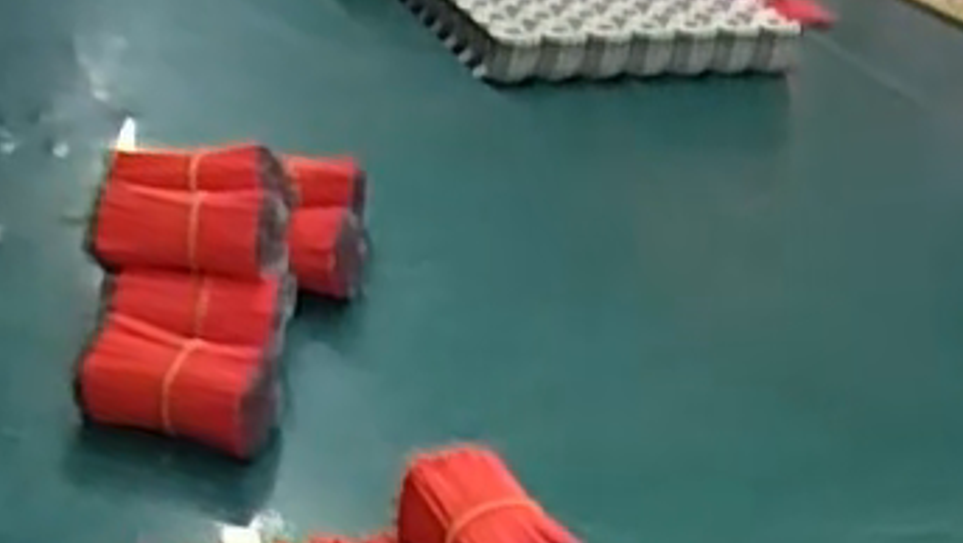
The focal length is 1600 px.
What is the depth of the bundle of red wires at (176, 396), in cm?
56.5
